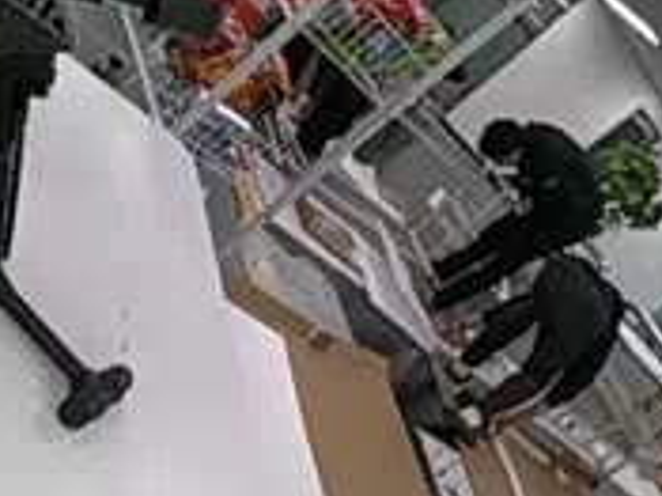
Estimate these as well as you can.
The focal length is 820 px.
The estimated depth of the point at (28, 217) from the camera is 68cm.
Relative to the camera, the point at (372, 478) sits at a depth of 248cm.
In this photo, of the point at (406, 319) and the point at (383, 225), the more distant one is the point at (383, 225).
In the depth comparison of the point at (527, 463) and the point at (387, 73), the closer one is the point at (387, 73).
The point at (372, 478) and the point at (387, 73) are 151cm apart.
The distance between the lens and the point at (278, 278) is 288cm.
A straight line from the point at (527, 463) to the point at (383, 225) would be 150cm long.
